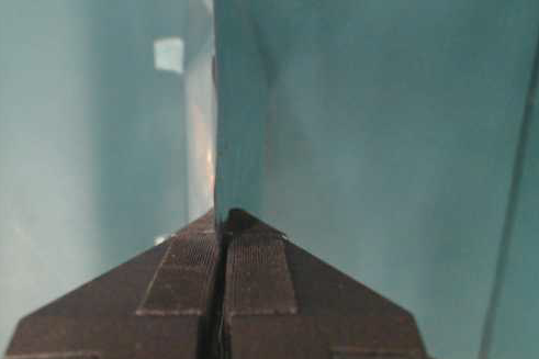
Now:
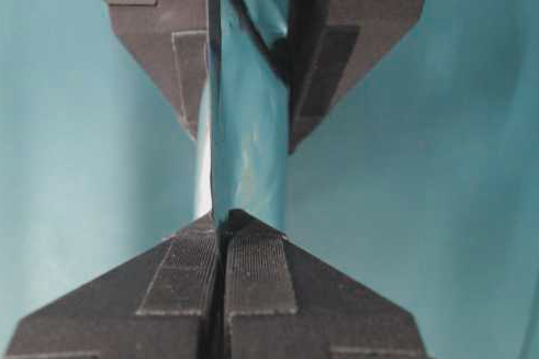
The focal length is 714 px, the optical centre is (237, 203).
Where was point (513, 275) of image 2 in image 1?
[479, 234]
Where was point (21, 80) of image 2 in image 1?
out of view
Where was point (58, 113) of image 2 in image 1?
[18, 81]
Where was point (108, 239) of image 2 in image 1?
[73, 207]
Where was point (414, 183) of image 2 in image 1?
[377, 144]
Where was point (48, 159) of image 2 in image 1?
[10, 128]
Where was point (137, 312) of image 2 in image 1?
on the gripper
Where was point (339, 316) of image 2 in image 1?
on the gripper
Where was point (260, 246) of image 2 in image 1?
on the gripper
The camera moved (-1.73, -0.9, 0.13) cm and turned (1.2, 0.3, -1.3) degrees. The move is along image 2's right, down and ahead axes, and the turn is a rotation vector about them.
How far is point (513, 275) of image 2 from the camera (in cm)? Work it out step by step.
Same point in image 1: (479, 234)
Lens distortion: small
With the camera's turn undone = (479, 234) rotated by (-1.2, -0.3, 1.3) degrees = (474, 254)
Parallax in x = 474 - 513 = -39 px
Pixels from centre = 474 - 237 = 237 px
Depth = (focal length × move right - pixels from centre × move ahead) / parallax = (714 × (-1.73) - 237 × 0.13) / (-39) = (-1235.22 - 30.81) / (-39) = -1266.03 / (-39) = 32.5 cm
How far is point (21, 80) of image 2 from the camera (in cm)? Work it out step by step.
Same point in image 1: out of view, so can't triangulate
Depth by eye ≈ 28.6 cm
